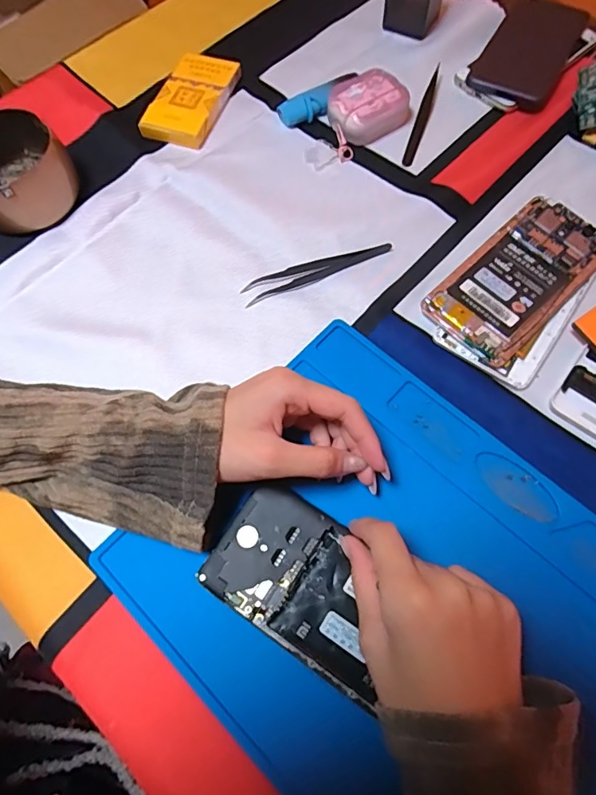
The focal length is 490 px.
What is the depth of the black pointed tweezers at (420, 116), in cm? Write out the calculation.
Edge pixels: (439, 66), (404, 166)
Real size parallel to the image plane ≈ 9.3 cm
Size in pixels = √((439 - 404)² + (166 - 66)²) = 106 px
Depth = focal length · real size / size in pixels = 490 · 9.3 / 106 = 43.0 cm
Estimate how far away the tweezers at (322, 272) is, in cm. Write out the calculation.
Edge pixels: (243, 293), (378, 245)
Real size parallel to the image plane ≈ 10.8 cm
Size in pixels = √((378 - 243)² + (293 - 245)²) = 143 px
Depth = focal length · real size / size in pixels = 490 · 10.8 / 143 = 37.0 cm
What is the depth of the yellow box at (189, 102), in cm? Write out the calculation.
Edge pixels: (215, 57), (166, 143)
Real size parallel to the image plane ≈ 9.0 cm
Size in pixels = √((215 - 166)² + (143 - 57)²) = 99 px
Depth = focal length · real size / size in pixels = 490 · 9.0 / 99 = 44.5 cm
